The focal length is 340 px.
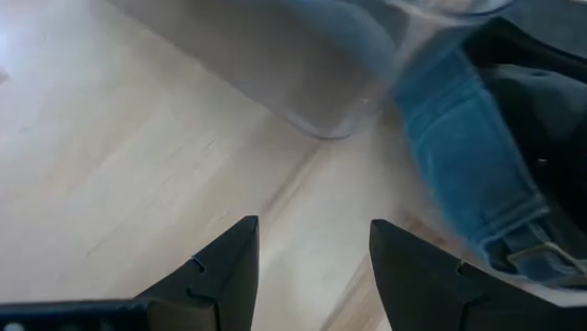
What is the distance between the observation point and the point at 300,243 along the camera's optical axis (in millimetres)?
198

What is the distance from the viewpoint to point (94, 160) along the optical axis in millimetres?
179

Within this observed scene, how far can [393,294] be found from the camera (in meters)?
0.089

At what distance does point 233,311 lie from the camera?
6.7 cm

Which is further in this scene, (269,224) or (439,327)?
(269,224)

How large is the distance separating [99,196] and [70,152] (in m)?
0.029

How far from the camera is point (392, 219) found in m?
0.222

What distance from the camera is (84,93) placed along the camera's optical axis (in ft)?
0.625

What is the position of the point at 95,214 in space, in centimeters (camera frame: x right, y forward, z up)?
(-9.9, 16.8, -2.5)

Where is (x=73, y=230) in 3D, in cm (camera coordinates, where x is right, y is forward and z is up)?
(-10.6, 16.2, -3.2)

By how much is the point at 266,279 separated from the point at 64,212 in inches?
4.20

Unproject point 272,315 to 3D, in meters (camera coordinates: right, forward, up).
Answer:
(-0.011, 0.177, -0.078)

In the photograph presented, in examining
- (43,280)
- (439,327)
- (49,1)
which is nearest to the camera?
(439,327)

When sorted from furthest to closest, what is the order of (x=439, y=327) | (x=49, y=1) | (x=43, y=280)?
(x=49, y=1) → (x=43, y=280) → (x=439, y=327)

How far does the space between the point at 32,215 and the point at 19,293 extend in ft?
0.115

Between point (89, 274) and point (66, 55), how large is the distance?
0.413 ft

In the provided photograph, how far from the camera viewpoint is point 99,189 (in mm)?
174

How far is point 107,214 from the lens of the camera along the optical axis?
6.69 inches

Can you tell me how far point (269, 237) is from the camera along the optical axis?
0.193 m

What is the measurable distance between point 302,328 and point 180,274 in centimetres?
13.3

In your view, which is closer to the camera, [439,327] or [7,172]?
[439,327]

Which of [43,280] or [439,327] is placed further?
[43,280]

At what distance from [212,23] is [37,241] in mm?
160
